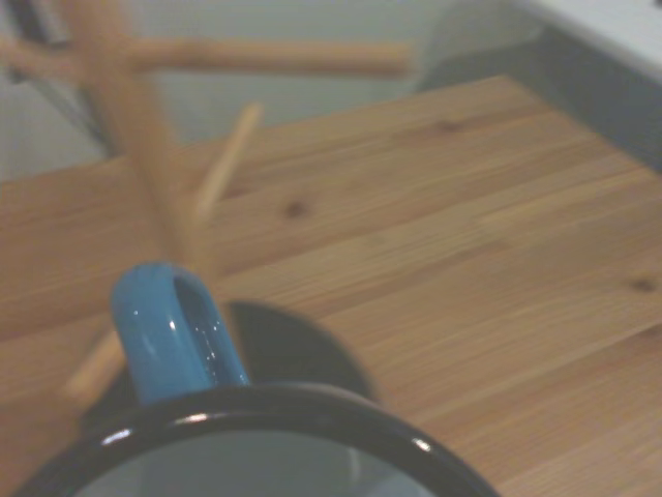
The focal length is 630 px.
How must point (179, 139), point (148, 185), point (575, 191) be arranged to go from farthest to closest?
point (179, 139) → point (575, 191) → point (148, 185)

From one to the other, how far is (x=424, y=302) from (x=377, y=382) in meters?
0.072

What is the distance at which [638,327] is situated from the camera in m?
0.407

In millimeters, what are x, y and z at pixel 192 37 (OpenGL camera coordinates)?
(-159, 251, -750)

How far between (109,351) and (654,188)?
46.0 centimetres

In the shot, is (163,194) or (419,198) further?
(419,198)

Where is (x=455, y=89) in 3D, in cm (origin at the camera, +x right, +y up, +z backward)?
(12.2, 15.7, -61.9)

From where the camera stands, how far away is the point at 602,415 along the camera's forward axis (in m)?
0.358

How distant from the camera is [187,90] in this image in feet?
2.606

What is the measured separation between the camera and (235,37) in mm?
775

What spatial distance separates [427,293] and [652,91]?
1.034m

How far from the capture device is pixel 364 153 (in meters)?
0.532

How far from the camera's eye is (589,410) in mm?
360

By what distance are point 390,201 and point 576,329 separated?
16.4cm

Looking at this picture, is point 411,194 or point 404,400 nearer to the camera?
point 404,400

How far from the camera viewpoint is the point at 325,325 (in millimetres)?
395

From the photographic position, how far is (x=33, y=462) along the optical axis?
32.3cm

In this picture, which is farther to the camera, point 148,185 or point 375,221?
point 375,221

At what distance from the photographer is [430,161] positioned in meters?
0.530

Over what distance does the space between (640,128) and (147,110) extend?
130.4 cm

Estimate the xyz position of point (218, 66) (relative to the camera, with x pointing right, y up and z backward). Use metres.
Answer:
(-0.029, 0.049, -0.168)

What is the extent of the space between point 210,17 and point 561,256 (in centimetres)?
50.2

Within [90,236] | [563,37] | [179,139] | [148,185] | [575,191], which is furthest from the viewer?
[563,37]
